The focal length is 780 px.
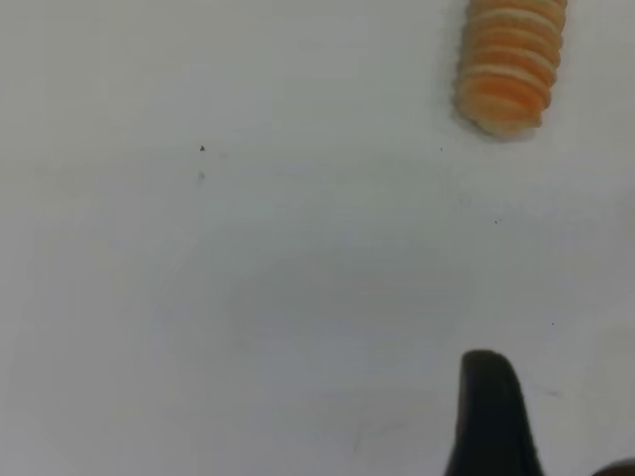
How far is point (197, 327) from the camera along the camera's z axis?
457 mm

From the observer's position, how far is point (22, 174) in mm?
509

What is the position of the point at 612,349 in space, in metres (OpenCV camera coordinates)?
(0.167, 0.063, 0.436)

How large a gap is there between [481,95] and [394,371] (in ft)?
0.58

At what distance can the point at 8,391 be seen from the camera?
17.59 inches

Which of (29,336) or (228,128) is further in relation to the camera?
(228,128)

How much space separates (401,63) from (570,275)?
0.607 feet

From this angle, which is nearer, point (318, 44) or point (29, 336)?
point (29, 336)

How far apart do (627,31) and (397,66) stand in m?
0.16

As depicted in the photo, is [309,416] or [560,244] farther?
[560,244]

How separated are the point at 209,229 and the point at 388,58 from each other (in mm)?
172

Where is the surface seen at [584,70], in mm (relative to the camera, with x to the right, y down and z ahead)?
(181, -113, 521)

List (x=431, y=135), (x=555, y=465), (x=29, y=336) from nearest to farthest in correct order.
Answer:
(x=555, y=465)
(x=29, y=336)
(x=431, y=135)

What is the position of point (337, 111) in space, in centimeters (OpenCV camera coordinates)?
(1.3, -8.4, 51.8)

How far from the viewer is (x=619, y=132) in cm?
49.8

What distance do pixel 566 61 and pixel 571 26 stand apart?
0.103ft

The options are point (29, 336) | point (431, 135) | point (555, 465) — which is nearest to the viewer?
point (555, 465)

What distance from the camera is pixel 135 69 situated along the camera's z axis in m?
0.54

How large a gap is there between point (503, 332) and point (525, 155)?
122mm

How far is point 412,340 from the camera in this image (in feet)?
1.46

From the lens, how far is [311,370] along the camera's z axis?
0.44 metres

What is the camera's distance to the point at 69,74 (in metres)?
0.54

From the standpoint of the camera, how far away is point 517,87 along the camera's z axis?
18.70 inches
